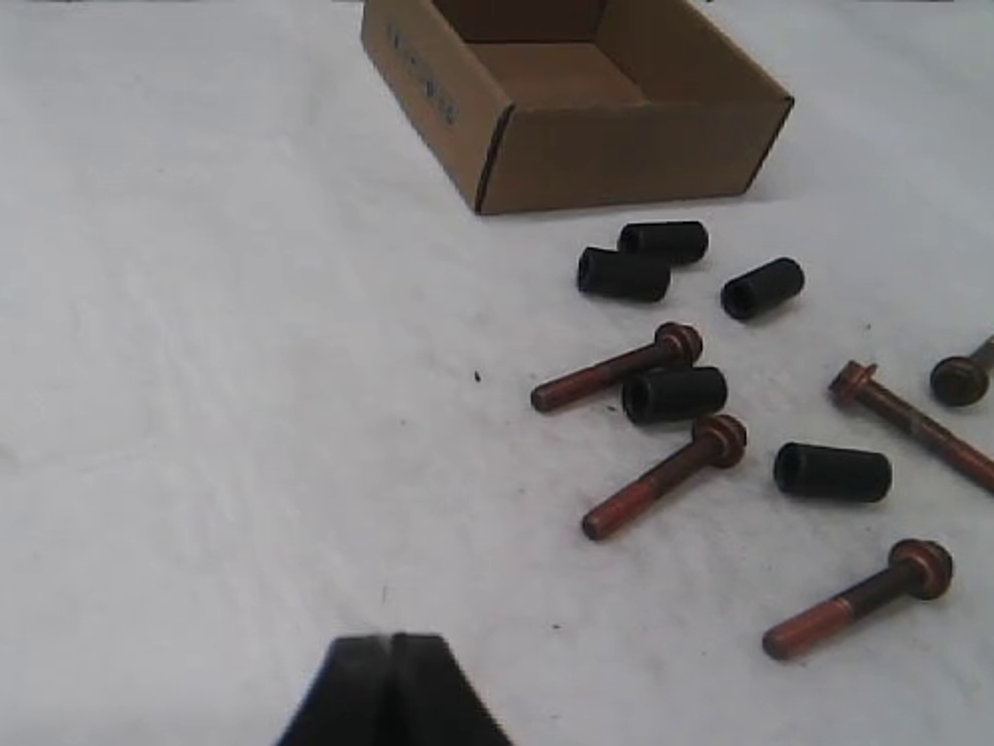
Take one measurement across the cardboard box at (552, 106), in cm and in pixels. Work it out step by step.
Actual span ~ 17.2 cm
Edge pixels: (402, 106), (791, 106)
Span in pixels = 791 - 402 = 389 px
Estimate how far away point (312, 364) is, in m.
0.339
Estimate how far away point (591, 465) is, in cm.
32.9
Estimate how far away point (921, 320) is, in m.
0.422
